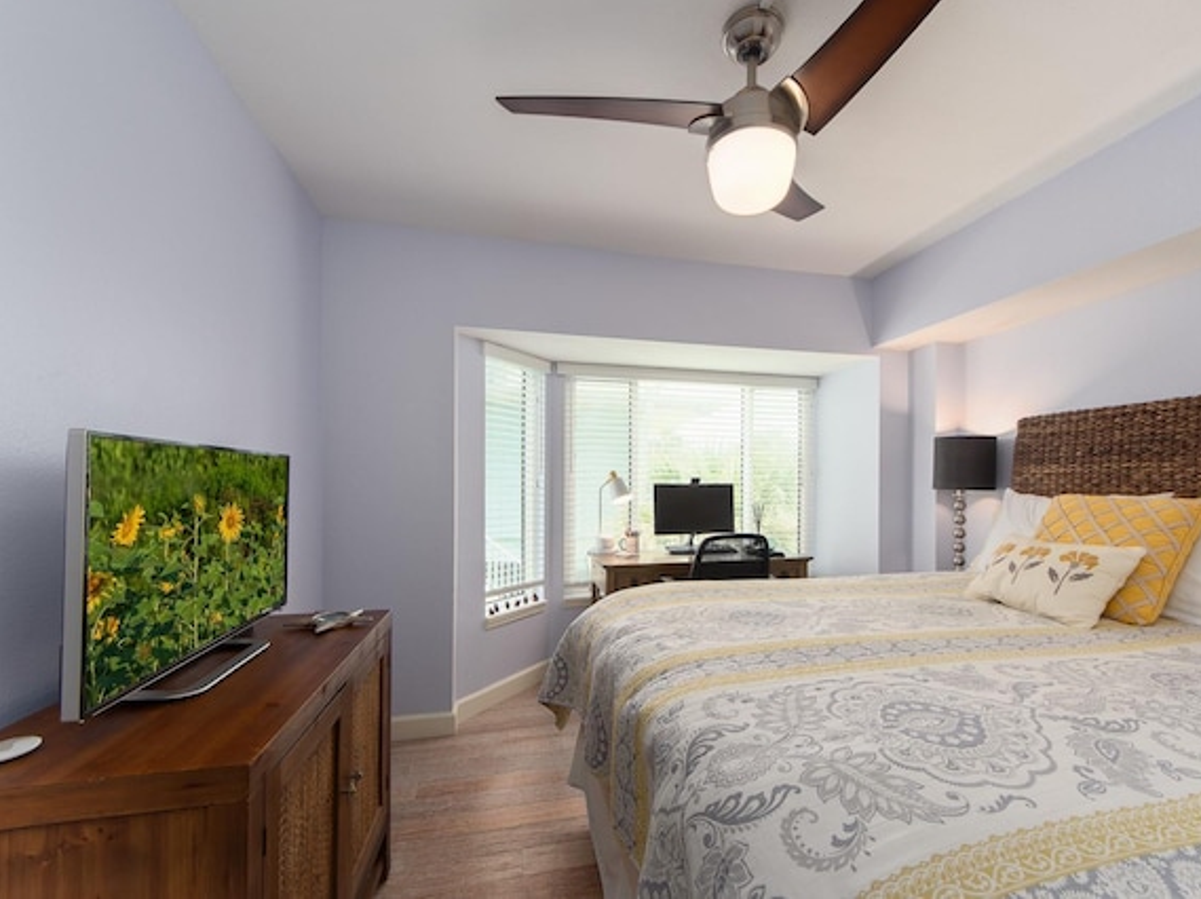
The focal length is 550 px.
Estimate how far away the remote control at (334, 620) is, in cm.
159.7
